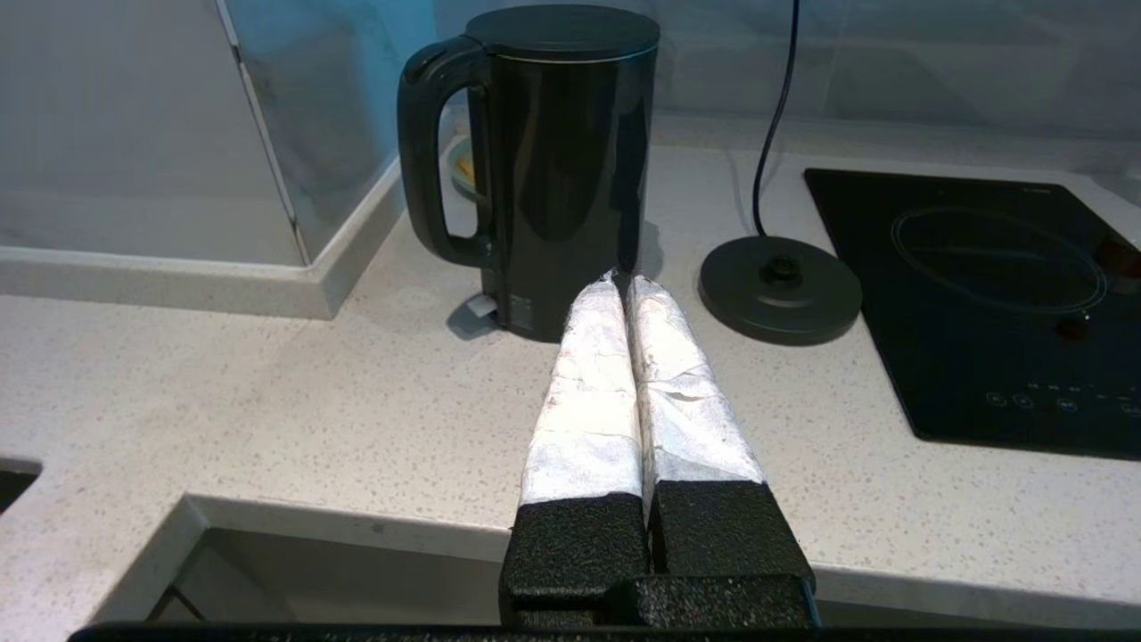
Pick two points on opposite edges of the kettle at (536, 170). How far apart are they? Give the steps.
Physical size: about 17.3 cm
Opposite edges: (401, 158), (645, 180)
Apparent size = sqrt((645 - 401)^2 + (180 - 158)^2) = 245 px
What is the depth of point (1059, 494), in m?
0.366
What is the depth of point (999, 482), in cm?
37.2
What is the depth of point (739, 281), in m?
0.513
